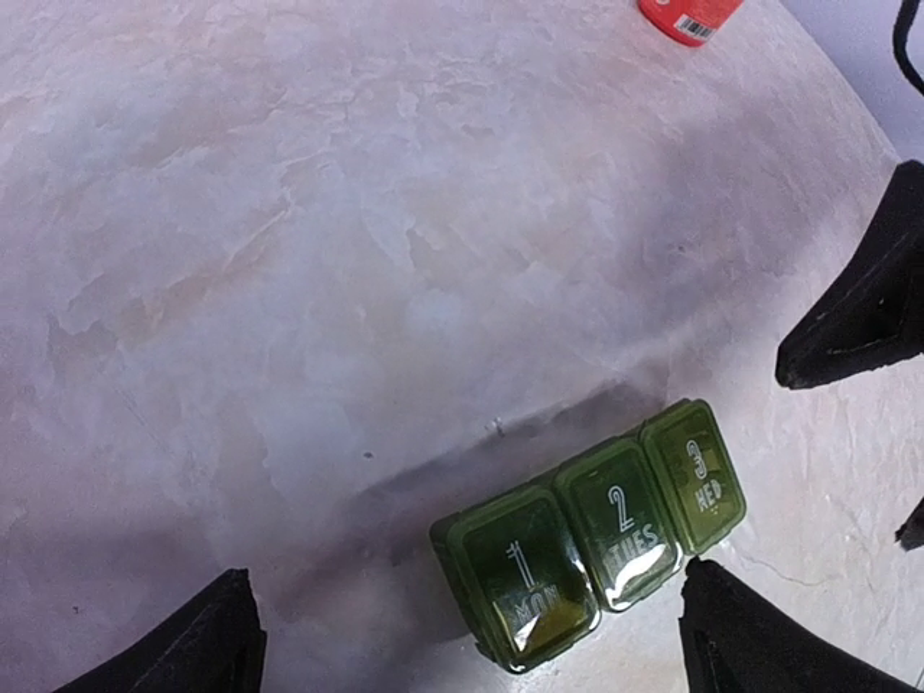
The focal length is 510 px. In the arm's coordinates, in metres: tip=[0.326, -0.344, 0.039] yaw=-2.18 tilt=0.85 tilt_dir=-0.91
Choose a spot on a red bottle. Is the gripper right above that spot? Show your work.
Red bottle: at (690, 22)
Going straight down, the gripper lands at: (454, 592)
Offset right in the image ≈ 0.145 m
Offset up in the image ≈ 0.271 m
Image right, in the arm's axes = (cos(yaw), sin(yaw)) = (cos(-2.18), sin(-2.18)) = (-0.572, -0.820)
Image up, in the arm's axes = (-sin(yaw), cos(yaw)) = (0.820, -0.572)
Move = offset right · image right + offset up · image up = 0.145 · (-0.572, -0.820) + 0.271 · (0.820, -0.572) = (0.139, -0.274) m
Goal = tip + move = (0.326, -0.344) + (0.139, -0.274) = (0.465, -0.618) m
Length of the move = √(0.139² + (-0.274)²) = 0.307 m
Lined up (within 0.02 m)? 0.307 ≥ 0.02, so no
